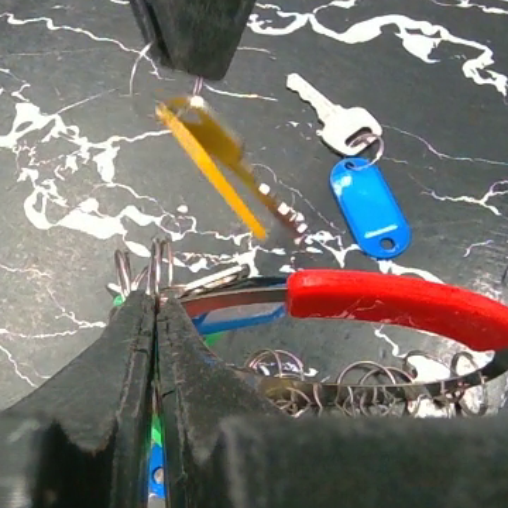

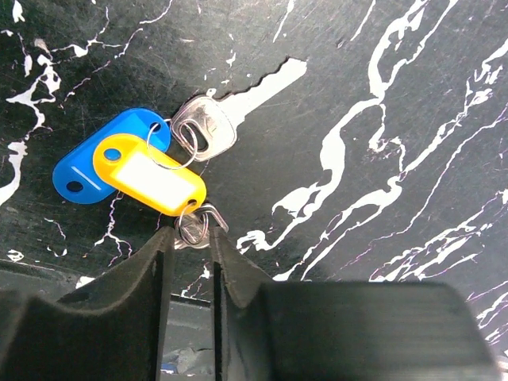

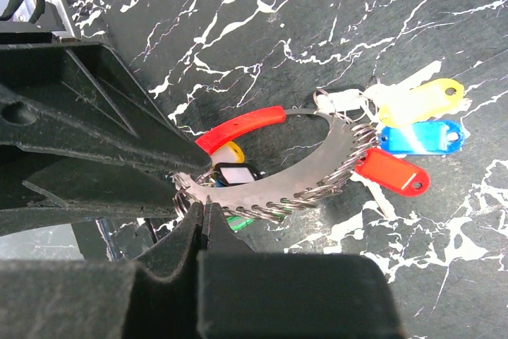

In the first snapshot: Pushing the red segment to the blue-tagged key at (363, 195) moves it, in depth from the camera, farther
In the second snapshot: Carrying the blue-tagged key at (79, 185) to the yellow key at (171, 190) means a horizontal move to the right in the frame.
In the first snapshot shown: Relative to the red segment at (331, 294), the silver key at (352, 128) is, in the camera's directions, 1.8 in to the right, 2.4 in up and 5.4 in forward.
